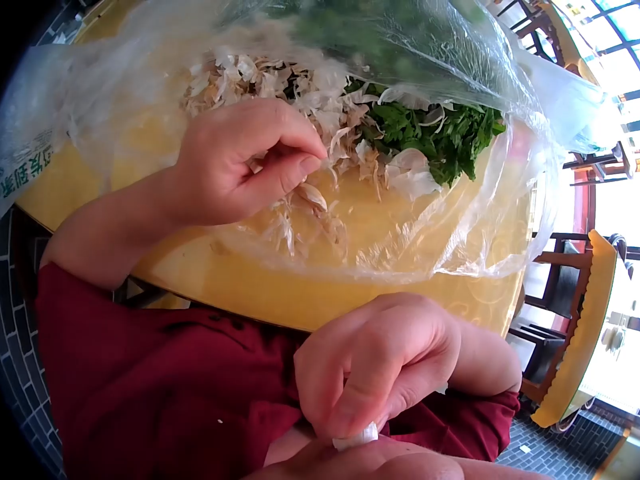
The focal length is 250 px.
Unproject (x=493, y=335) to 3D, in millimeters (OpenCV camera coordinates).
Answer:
(164, 92, 179)

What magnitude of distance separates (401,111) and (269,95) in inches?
4.77

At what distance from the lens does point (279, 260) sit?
8.91 inches

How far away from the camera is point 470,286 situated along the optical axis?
0.26 meters

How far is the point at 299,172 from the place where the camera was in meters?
0.14

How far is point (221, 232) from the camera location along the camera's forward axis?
222 mm

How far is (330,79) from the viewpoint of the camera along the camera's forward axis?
168 millimetres

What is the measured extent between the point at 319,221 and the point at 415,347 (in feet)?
0.53

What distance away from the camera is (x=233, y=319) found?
218mm

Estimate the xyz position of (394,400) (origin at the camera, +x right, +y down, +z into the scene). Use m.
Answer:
(0.032, 0.074, 0.091)

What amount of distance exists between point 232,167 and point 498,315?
1.197 ft

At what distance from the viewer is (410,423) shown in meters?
0.17

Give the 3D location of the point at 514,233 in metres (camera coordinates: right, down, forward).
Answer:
(0.272, -0.011, 0.265)

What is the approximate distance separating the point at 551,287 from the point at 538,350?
311 mm

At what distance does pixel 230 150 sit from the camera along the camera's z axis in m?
0.12

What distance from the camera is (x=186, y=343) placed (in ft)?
0.50
